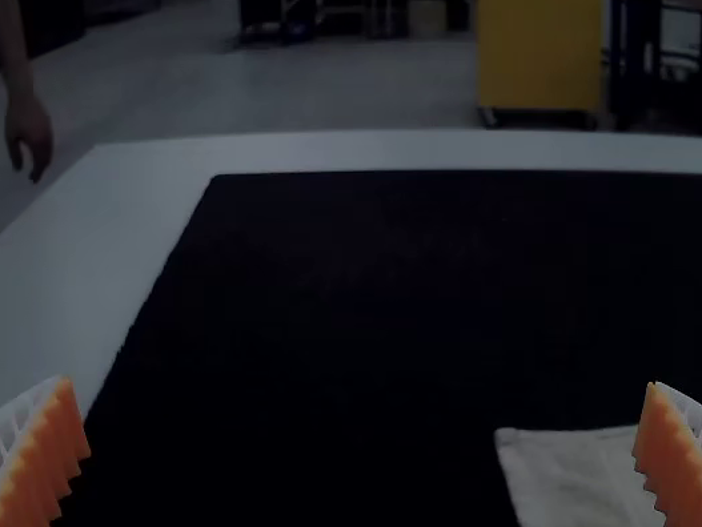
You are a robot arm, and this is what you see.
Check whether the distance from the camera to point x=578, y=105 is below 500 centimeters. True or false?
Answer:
true
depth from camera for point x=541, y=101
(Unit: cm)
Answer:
349.6 centimeters
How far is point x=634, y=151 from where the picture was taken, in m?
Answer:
1.014 meters
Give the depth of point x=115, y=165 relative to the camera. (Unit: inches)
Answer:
39.0 inches
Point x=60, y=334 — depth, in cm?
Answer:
55.5 centimeters
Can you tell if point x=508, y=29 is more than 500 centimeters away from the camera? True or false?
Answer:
false
